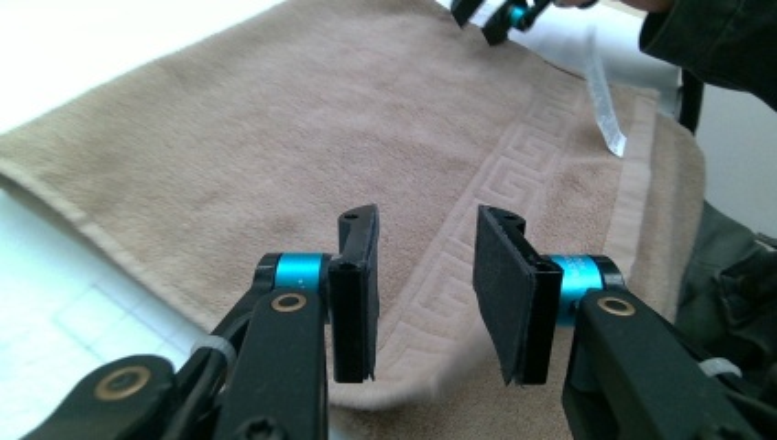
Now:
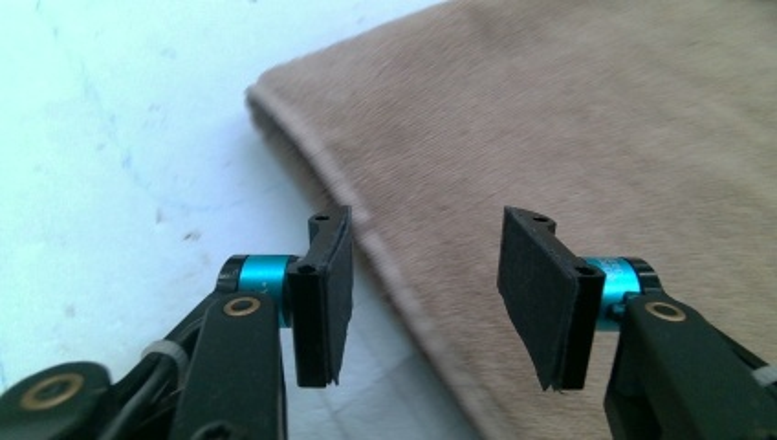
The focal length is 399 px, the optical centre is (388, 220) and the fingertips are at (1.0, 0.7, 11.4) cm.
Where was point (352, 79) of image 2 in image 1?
[60, 130]
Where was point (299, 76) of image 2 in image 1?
[14, 137]
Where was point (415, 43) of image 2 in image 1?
[118, 96]
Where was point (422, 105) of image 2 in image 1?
[131, 136]
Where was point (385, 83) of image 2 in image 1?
[92, 127]
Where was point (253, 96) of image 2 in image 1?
out of view
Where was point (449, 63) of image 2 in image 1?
[152, 103]
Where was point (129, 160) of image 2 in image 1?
out of view
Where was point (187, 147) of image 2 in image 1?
out of view
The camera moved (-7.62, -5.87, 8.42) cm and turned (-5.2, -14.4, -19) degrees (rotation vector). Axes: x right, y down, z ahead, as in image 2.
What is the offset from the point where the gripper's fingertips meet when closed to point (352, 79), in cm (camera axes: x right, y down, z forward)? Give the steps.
In image 1: (60, 130)
Lens distortion: small
With the camera's turn undone = (60, 130) rotated by (5.2, 14.4, 19) degrees = (238, 31)
Parallax in x = 238 − 352 = -114 px
Pixels from centre = 238 − 388 = -150 px
Depth = (focal length × move right − pixels from centre × move ahead) / parallax = (399 × (-7.62) − (-150) × 8.42) / (-114) = (-3040.38 − (-1263)) / (-114) = -1777.38 / (-114) = 15.6 cm
Right of the camera = (x − centre x) × depth / focal length = (352 − 388) × 15.6 / 399 = -1.4 cm
Down from the camera = (y − centre y) × depth / focal length = (79 − 220) × 15.6 / 399 = -5.5 cm
From the fingertips = (right, down, depth) − fingertips = (-1.4, -5.5, 15.6) − (1.0, 0.7, 11.4) = (-2.4, -6.2, 4.2) cm
Is that point where the fingertips would close? no
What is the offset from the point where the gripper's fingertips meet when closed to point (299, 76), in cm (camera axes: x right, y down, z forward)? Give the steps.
In image 1: (14, 137)
Lens distortion: small
With the camera's turn undone = (14, 137) rotated by (5.2, 14.4, 19) degrees = (203, 28)
Parallax in x = 203 − 299 = -96 px
Pixels from centre = 203 − 388 = -185 px
Depth = (focal length × move right − pixels from centre × move ahead) / parallax = (399 × (-7.62) − (-185) × 8.42) / (-96) = (-3040.38 − (-1557.7)) / (-96) = -1482.68 / (-96) = 15.4 cm
Right of the camera = (x − centre x) × depth / focal length = (299 − 388) × 15.4 / 399 = -3.4 cm
Down from the camera = (y − centre y) × depth / focal length = (76 − 220) × 15.4 / 399 = -5.6 cm
From the fingertips = (right, down, depth) − fingertips = (-3.4, -5.6, 15.4) − (1.0, 0.7, 11.4) = (-4.4, -6.3, 4.0) cm
Is that point where the fingertips would close? no
